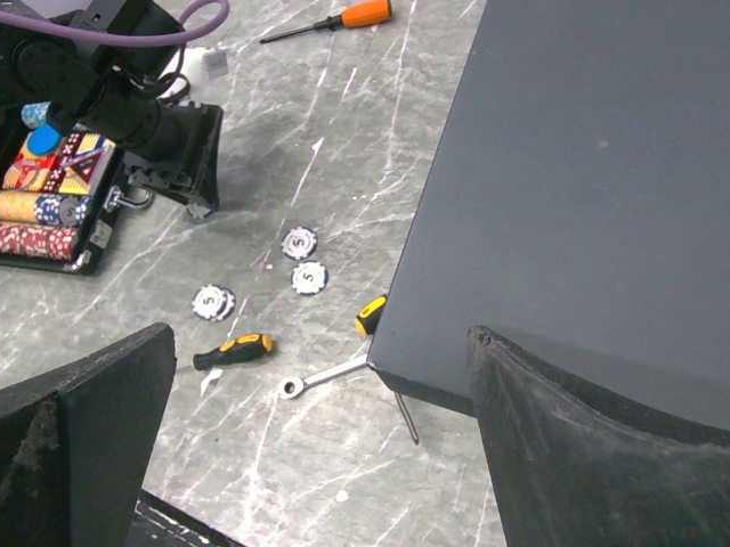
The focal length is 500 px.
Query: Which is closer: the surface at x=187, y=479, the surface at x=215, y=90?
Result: The surface at x=187, y=479 is the nearer one.
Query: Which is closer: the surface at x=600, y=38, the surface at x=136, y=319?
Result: The surface at x=600, y=38 is the nearer one.
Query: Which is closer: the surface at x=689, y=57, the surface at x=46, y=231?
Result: The surface at x=689, y=57 is the nearer one.
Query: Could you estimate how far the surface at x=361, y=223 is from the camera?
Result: I'd say 0.542 m.
